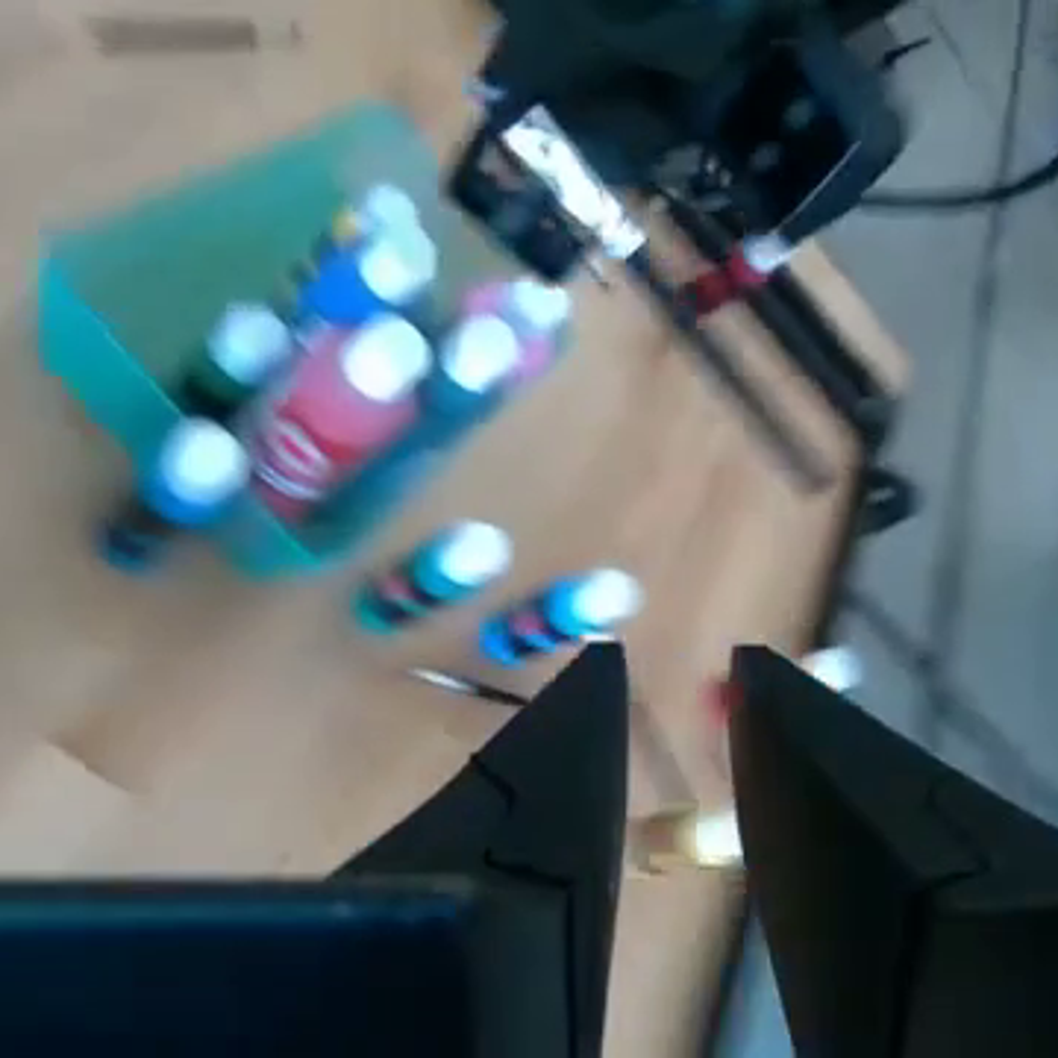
If the hand sits mid-frame, which side of it, right or left, has more room to spare because of the red bottle at (339, 409)?
right
Where would you grab the teal bin at (148, 268), its left or right side, to pull it out toward the nearest side edge of the image?
left
